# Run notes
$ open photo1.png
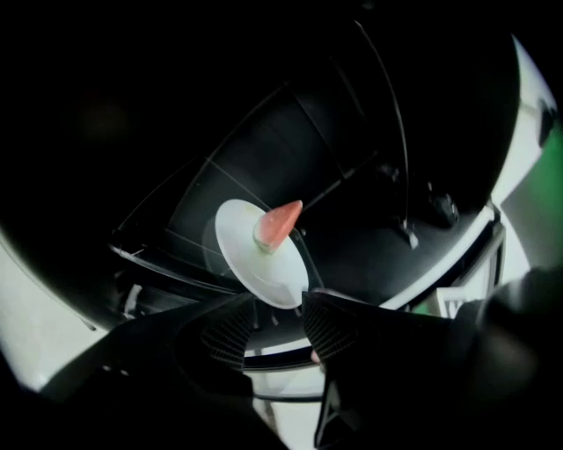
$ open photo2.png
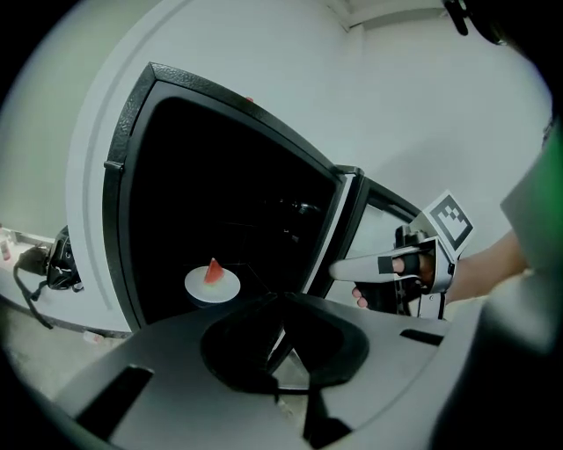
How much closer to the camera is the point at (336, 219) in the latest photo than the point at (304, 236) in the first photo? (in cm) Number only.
9.3
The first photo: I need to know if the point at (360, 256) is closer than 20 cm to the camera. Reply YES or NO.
NO.
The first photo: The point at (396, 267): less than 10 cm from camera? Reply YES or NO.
NO.
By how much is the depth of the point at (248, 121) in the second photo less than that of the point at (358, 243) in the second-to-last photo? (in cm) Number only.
16.5
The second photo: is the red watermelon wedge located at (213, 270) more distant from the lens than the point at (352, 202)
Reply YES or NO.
YES.
